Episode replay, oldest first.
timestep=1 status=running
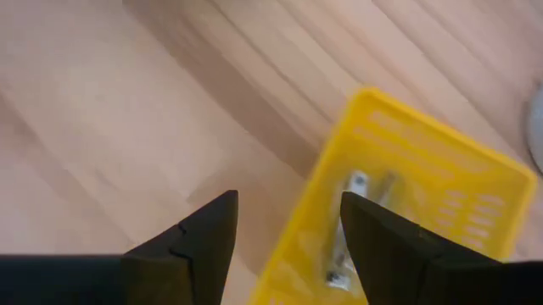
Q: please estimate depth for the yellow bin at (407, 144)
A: 7.0 inches
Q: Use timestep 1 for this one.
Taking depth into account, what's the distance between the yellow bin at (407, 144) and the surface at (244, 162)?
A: 4.3 inches
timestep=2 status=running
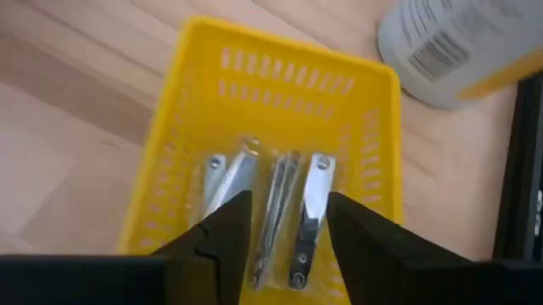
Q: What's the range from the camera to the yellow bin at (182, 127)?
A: 5.5 inches
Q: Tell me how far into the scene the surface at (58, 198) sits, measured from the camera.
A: 5.8 inches
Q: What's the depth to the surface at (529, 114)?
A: 8.7 inches
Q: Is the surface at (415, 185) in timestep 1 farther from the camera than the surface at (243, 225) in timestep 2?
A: Yes
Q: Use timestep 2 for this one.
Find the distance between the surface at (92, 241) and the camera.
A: 5.7 inches
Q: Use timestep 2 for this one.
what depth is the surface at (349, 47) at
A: 8.6 inches
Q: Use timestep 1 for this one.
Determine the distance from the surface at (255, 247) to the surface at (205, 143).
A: 3.3 inches
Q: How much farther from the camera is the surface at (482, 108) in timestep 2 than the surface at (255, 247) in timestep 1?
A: 1.3 inches
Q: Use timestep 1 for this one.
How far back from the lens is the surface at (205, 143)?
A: 7.9 inches
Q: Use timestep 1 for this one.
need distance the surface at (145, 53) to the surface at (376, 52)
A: 6.9 inches
